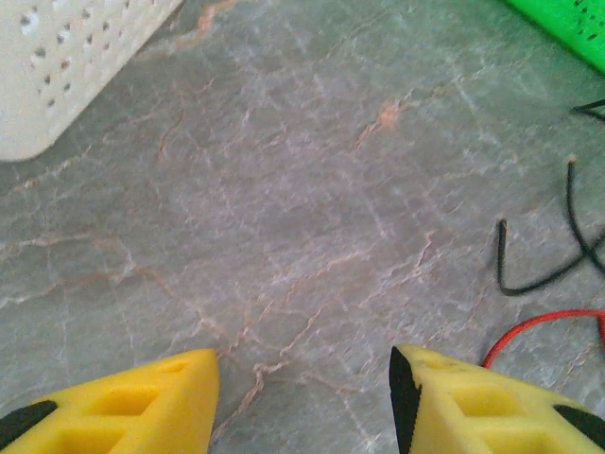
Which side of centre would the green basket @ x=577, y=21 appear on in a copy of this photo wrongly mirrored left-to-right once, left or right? left
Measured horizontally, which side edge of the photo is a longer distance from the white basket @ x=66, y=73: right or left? right
